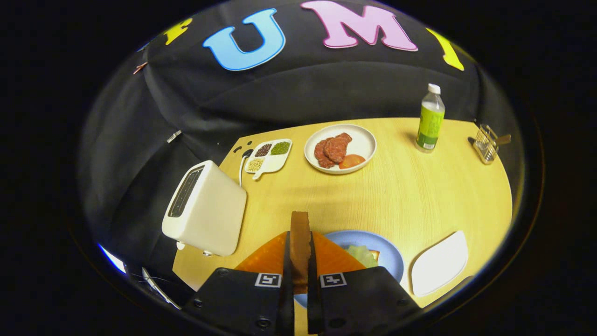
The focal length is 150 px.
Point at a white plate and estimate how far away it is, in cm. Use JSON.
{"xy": [361, 147], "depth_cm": 40.6}
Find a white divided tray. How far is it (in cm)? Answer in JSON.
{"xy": [274, 161], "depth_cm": 46.3}
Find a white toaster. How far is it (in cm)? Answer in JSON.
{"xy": [202, 222], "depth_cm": 23.1}
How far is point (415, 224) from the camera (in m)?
0.227
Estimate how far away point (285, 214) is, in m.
0.341
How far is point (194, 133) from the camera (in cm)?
69.5
